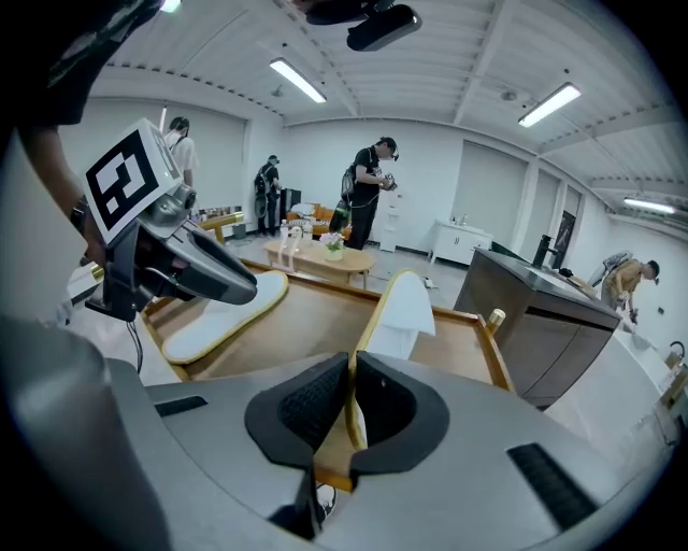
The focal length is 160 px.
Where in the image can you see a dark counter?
[538,313]

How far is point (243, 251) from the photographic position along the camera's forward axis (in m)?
2.398

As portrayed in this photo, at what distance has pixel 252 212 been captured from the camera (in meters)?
3.226

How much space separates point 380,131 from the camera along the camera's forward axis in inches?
101.60

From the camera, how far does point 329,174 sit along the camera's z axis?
10.521 feet

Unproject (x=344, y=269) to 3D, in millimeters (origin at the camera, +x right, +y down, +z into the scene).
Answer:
(-46, -36, 1032)

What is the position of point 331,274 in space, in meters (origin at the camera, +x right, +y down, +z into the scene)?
(-0.137, -0.002, 1.100)

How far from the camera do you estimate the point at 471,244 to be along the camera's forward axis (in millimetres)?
2492

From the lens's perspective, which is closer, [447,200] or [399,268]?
[399,268]

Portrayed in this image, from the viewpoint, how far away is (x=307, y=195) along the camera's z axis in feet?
11.605

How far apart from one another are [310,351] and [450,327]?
24.6cm

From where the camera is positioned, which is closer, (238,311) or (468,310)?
(238,311)

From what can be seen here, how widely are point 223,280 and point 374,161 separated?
1.818 meters

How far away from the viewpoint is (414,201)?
291.4cm

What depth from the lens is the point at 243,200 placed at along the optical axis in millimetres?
3051

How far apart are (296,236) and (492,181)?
12.192ft

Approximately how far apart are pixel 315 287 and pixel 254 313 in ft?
0.446

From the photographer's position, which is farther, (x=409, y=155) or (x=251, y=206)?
(x=251, y=206)
